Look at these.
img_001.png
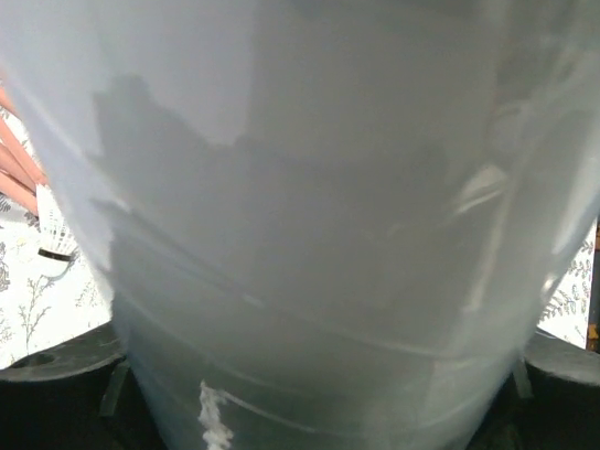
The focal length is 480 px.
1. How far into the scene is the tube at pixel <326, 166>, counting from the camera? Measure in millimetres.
approx. 58 mm
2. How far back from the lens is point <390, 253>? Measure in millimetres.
approx. 64 mm
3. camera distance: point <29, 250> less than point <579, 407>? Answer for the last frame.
no
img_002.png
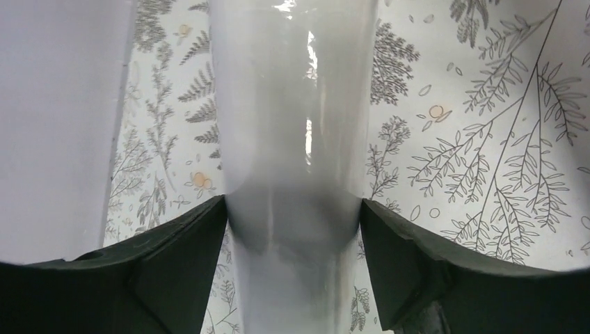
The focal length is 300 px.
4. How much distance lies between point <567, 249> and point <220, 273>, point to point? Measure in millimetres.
approx. 247 mm
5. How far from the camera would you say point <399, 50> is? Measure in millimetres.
approx. 180 mm
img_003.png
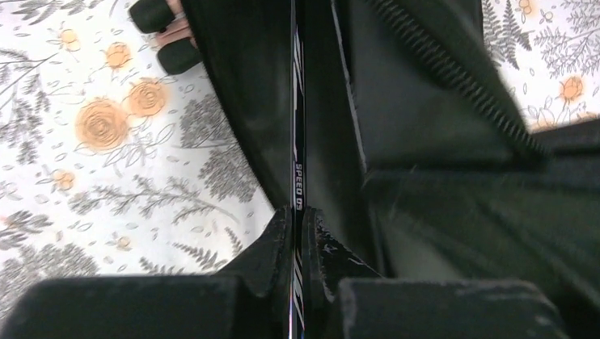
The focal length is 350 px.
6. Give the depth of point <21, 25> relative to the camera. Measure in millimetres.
approx. 266 mm
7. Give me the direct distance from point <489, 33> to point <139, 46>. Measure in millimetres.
approx. 284 mm
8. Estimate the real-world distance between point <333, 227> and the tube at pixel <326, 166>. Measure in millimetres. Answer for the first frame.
approx. 8 mm
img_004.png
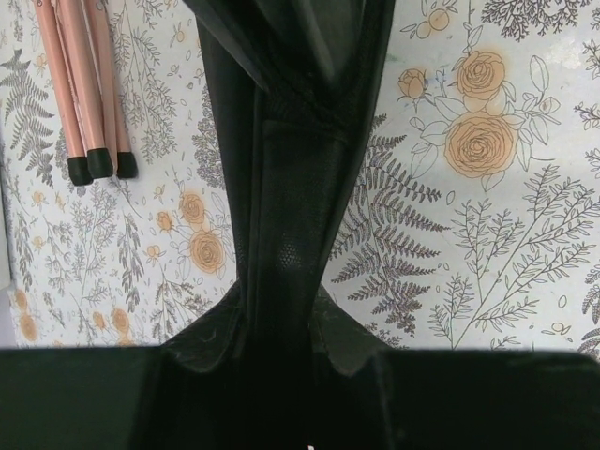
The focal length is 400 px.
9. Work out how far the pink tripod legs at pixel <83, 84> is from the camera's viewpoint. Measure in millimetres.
approx. 331 mm
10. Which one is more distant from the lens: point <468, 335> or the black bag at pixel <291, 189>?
point <468, 335>
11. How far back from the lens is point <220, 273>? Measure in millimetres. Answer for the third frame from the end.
approx. 269 mm
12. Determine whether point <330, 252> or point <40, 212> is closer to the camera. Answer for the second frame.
point <330, 252>
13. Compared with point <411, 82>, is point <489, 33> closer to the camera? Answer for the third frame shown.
no
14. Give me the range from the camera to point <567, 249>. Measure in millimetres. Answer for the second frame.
approx. 161 mm
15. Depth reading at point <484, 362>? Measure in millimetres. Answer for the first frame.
approx. 76 mm
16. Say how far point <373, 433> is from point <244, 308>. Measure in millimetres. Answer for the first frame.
approx. 33 mm
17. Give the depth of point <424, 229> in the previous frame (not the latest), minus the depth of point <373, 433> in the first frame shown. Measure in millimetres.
25 mm
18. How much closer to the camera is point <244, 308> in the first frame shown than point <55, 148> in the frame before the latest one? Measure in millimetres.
203 mm
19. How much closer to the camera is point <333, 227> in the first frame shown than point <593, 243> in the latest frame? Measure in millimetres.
171 mm
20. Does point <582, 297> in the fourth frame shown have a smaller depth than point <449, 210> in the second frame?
no
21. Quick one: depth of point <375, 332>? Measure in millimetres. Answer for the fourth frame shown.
approx. 303 mm
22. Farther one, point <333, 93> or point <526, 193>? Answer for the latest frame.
point <526, 193>
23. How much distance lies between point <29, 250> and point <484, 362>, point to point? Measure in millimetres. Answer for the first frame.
approx. 501 mm
